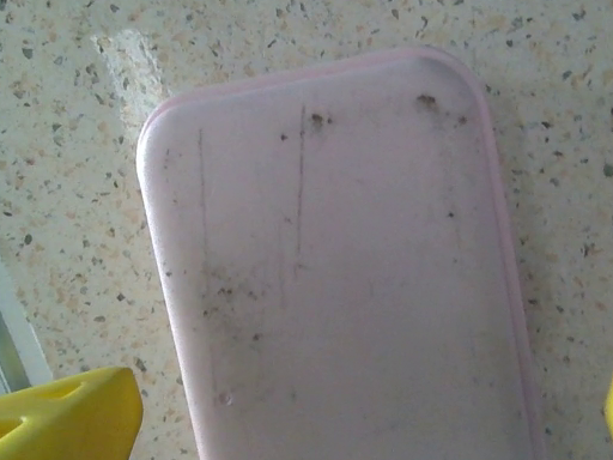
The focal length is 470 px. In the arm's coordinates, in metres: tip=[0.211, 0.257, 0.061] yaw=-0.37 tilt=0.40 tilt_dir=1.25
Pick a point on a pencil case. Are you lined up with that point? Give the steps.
Pencil case: pixel (339, 308)
Where the gripper would land: (373, 345)
Offset right in the image ≈ -0.009 m
Offset up in the image ≈ 0.010 m
Image right, in the arm's axes = (cos(yaw), sin(yaw)) = (cos(-0.37), sin(-0.37)) = (0.932, -0.362)
Image up, in the arm's axes = (-sin(yaw), cos(yaw)) = (0.362, 0.932)
Move = offset right × image right + offset up × image up = -0.009 × (0.932, -0.362) + 0.010 × (0.362, 0.932) = (-0.005, 0.013) m
New position = tip + move = (0.211, 0.257) + (-0.005, 0.013) = (0.206, 0.270) m
Distance to move = √((-0.005)² + 0.013²) = 0.014 m
Lined up (within 0.02 m)? 0.014 < 0.02, so yes
